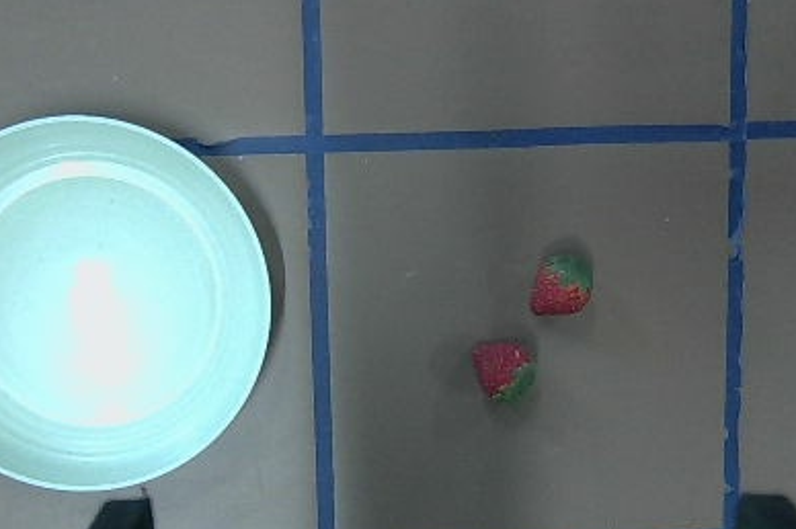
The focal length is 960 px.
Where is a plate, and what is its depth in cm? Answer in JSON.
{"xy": [81, 286], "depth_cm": 51.7}
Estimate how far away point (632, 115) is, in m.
0.53
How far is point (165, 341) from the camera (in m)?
0.52
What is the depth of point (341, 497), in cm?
54.6
